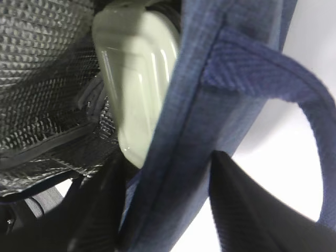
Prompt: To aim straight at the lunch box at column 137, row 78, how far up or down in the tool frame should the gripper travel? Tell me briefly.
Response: Roughly 2.6 centimetres up.

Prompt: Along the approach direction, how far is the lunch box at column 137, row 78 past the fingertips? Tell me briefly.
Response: 6.2 centimetres.

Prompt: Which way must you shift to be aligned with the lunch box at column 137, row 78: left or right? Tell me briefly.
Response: Left, no doubt.

